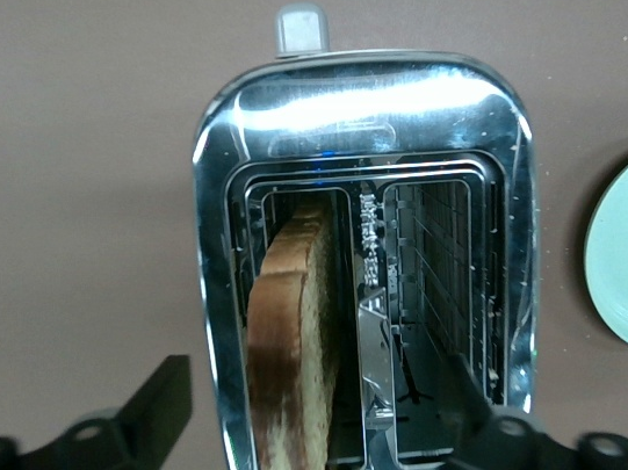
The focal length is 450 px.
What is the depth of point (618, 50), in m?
0.364
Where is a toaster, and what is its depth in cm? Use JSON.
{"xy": [412, 139], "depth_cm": 18.6}
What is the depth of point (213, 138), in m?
0.184
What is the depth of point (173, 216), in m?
0.372
